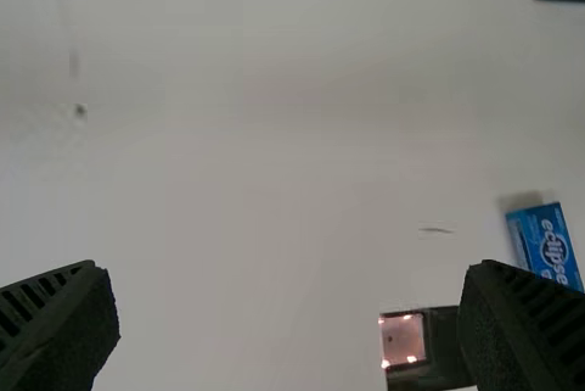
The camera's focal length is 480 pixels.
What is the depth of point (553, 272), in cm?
34.3
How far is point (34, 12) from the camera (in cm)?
30.3
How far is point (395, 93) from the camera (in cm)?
35.6
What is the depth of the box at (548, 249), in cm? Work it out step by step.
Actual size ≈ 3.9 cm
Edge pixels: (516, 258), (570, 244)
Size in the image = sqrt((570 - 516)^2 + (258 - 244)^2) = 56 px
Depth = focal length * actual size / size in the image = 480 * 3.9 / 56 = 33.4 cm
